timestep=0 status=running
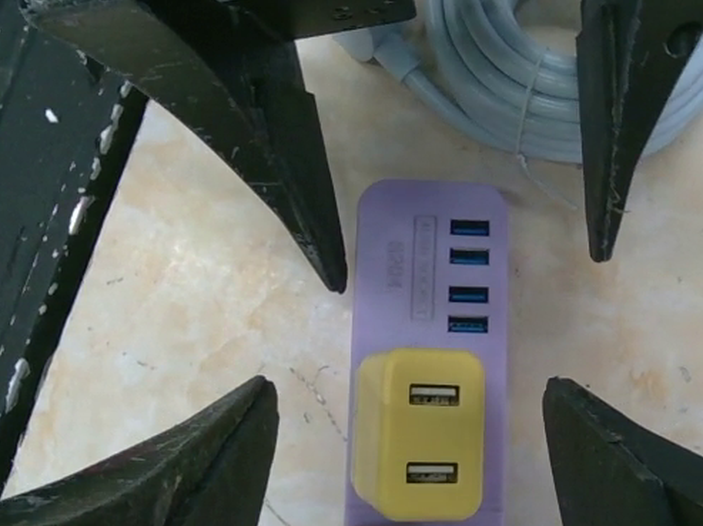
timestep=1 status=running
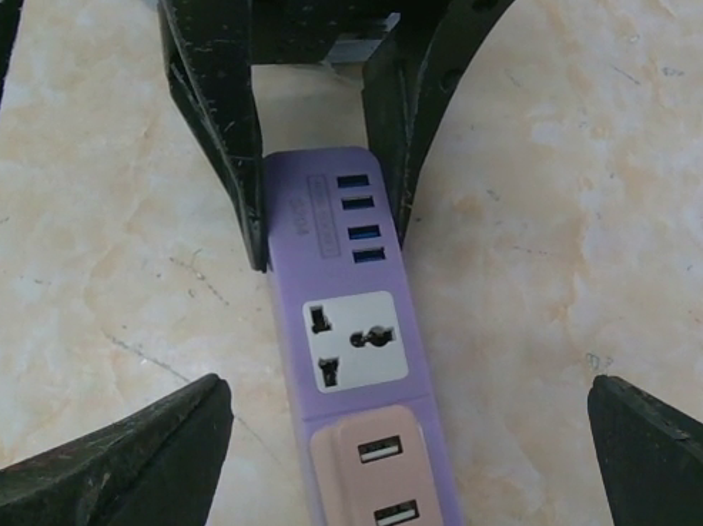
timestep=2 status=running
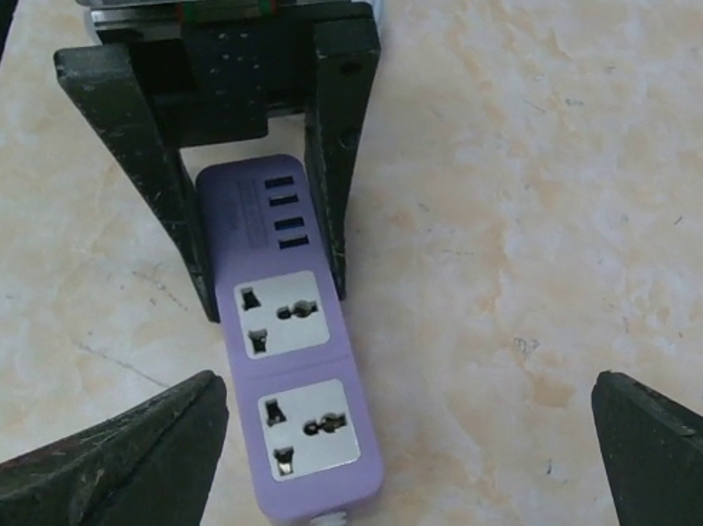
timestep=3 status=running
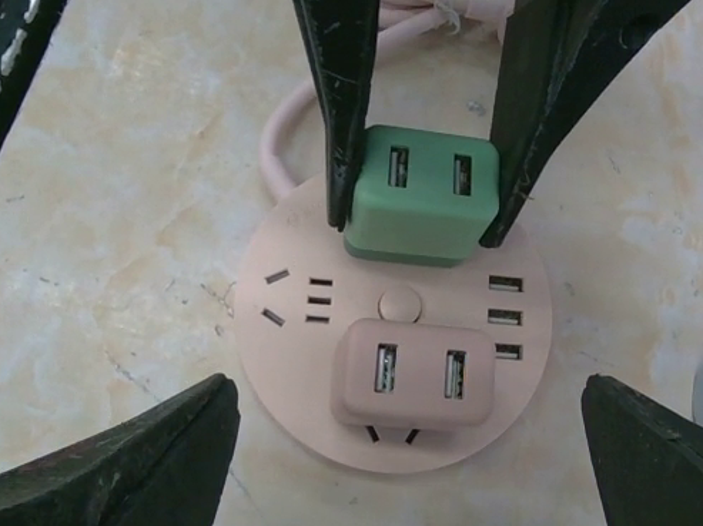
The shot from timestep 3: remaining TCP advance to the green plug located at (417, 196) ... 5 cm
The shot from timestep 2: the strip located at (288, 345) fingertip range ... 11 cm
